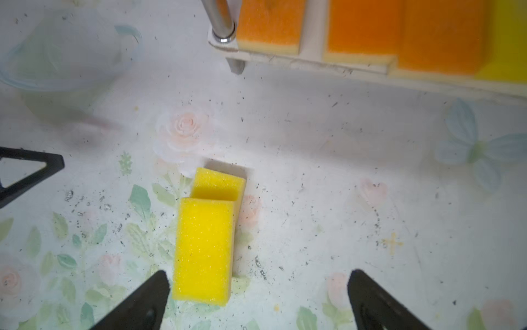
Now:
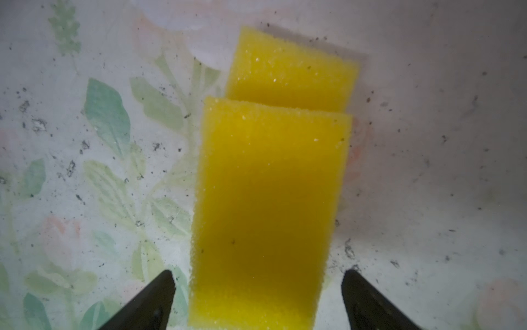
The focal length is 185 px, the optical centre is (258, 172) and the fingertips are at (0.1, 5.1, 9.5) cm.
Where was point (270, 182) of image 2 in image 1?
[204, 229]
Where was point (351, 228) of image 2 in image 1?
[257, 249]
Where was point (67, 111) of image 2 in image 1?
[122, 199]
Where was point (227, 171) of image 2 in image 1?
[188, 225]
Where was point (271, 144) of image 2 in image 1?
[204, 214]
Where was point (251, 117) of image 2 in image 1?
[196, 204]
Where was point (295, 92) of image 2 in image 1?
[218, 190]
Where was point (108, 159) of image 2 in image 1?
[138, 221]
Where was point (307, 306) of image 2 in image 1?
[222, 286]
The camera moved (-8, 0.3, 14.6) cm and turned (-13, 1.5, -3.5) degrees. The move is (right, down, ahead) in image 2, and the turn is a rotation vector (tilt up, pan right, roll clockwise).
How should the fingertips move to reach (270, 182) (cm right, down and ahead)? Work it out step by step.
Same point in image 1: (204, 229)
Lens distortion: small
Corrected for the turn = (204, 229) rotated by (13, -1.5, 3.5) degrees = (199, 182)
Parallax in x = 199 - 270 = -71 px
Pixels from centre = 199 - 258 = -59 px
Depth = (focal length * move right - pixels from centre * move ahead) / parallax = (185 * (-8) - (-59) * 14.6) / (-71) = (-1480 - (-861.4)) / (-71) = -618.6 / (-71) = 8.7 cm
Right of the camera = (x - centre x) * depth / focal length = (270 - 258) * 8.7 / 185 = 0.6 cm
Down from the camera = (y - centre y) * depth / focal length = (182 - 172) * 8.7 / 185 = 0.5 cm
Offset = (right, down, depth) - fingertips = (0.6, 0.5, 8.7) - (0.1, 5.1, 9.5) = (0.5, -4.6, -0.8) cm
If I closed now, would that point be between the fingertips? no
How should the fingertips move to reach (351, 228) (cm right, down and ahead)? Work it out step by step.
Same point in image 1: (257, 249)
Lens distortion: small
Corrected for the turn = (257, 249) rotated by (13, -1.5, 3.5) degrees = (249, 203)
Parallax in x = 249 - 351 = -102 px
Pixels from centre = 249 - 258 = -9 px
Depth = (focal length * move right - pixels from centre * move ahead) / parallax = (185 * (-8) - (-9) * 14.6) / (-102) = (-1480 - (-131.4)) / (-102) = -1348.6 / (-102) = 13.2 cm
Right of the camera ~ 6.6 cm
Down from the camera ~ 3.7 cm
Offset = (right, down, depth) - fingertips = (6.6, 3.7, 13.2) - (0.1, 5.1, 9.5) = (6.5, -1.4, 3.7) cm
If I closed now, would that point be between the fingertips? no
